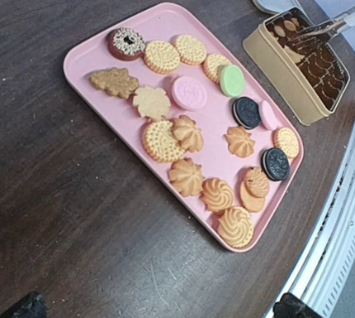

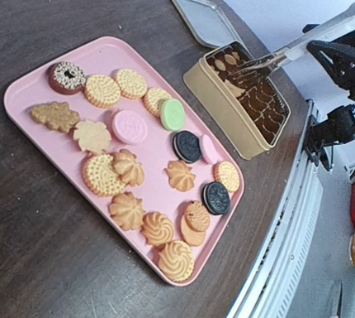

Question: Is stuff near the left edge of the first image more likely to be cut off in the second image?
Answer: Yes

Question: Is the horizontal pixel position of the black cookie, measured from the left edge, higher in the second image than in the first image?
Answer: No

